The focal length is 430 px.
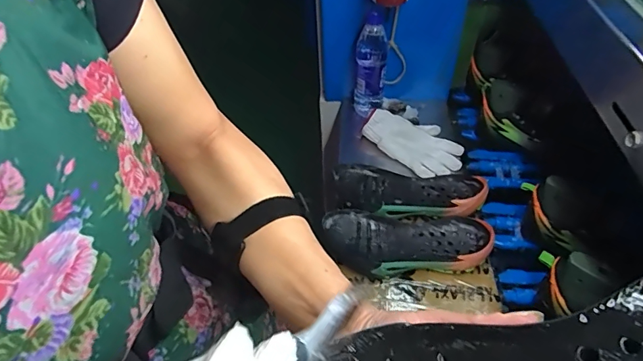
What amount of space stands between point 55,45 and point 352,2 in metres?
0.673

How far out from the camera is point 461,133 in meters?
0.924

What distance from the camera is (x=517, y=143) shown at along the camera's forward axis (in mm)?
840

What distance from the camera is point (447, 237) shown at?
0.675m

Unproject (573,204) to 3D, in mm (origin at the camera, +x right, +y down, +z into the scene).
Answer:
(378, 35, 628)

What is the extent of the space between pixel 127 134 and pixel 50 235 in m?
0.079

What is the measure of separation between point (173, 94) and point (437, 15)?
712mm

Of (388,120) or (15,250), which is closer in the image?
(15,250)

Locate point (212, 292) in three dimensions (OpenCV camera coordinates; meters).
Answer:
(-0.101, 0.105, 0.412)

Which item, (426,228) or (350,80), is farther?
(350,80)

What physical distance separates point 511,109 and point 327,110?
394 millimetres

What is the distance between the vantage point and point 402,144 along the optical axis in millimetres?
827

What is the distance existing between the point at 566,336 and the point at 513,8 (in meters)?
0.697

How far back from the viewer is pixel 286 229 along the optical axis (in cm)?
33.7

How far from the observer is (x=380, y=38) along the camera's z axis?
2.668ft

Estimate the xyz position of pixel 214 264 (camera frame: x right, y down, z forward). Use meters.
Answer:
(-0.105, 0.082, 0.430)

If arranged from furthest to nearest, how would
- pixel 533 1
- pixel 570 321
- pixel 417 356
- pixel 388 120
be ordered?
pixel 388 120 → pixel 533 1 → pixel 417 356 → pixel 570 321

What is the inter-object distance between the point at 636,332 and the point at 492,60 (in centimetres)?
86.6

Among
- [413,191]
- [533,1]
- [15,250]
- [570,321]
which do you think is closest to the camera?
[15,250]

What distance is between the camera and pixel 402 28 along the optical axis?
0.942 metres

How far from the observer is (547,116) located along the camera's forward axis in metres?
0.782

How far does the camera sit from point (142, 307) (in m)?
0.271

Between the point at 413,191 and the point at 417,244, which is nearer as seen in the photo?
the point at 417,244
